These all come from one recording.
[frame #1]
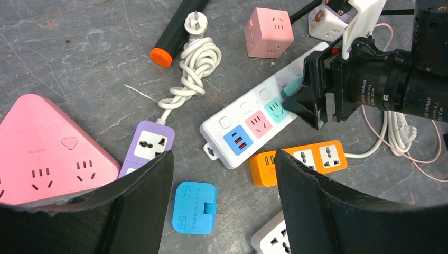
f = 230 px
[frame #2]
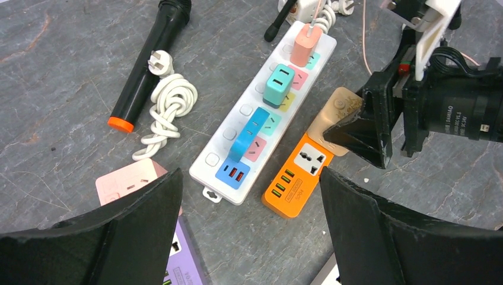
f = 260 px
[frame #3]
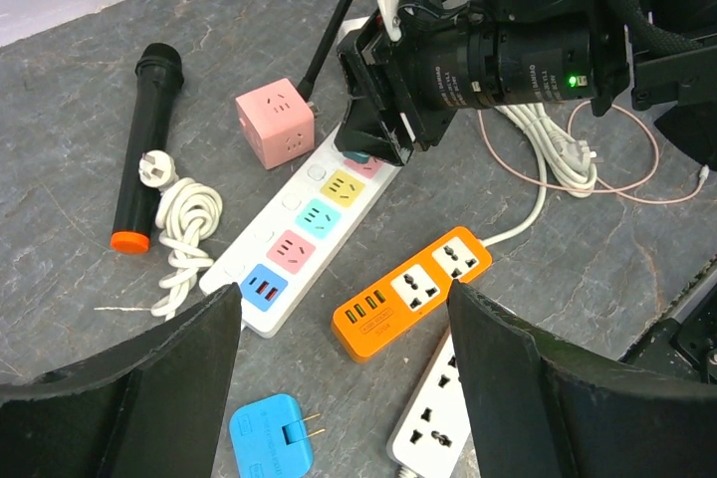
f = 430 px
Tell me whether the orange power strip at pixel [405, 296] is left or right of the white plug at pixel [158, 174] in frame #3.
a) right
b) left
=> a)
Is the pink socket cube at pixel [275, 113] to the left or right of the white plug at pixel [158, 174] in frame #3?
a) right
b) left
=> a)
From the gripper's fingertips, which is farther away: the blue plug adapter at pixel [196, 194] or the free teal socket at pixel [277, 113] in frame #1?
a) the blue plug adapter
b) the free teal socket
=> b)
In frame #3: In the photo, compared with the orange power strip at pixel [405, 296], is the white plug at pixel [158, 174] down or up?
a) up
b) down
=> a)
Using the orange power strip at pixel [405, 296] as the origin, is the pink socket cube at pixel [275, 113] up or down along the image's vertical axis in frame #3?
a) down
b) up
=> b)
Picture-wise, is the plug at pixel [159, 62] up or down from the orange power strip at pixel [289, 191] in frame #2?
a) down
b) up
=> b)
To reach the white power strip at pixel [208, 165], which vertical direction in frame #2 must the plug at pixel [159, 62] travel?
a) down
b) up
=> a)
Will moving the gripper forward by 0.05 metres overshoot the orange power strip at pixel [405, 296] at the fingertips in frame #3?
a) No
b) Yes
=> a)
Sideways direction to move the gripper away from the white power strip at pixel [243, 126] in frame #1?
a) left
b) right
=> a)
